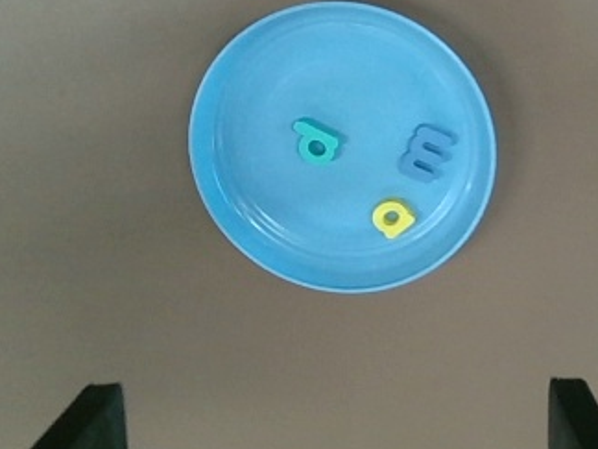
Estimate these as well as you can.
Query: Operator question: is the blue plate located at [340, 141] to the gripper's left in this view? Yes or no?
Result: yes
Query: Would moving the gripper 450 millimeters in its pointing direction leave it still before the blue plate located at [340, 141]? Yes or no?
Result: no
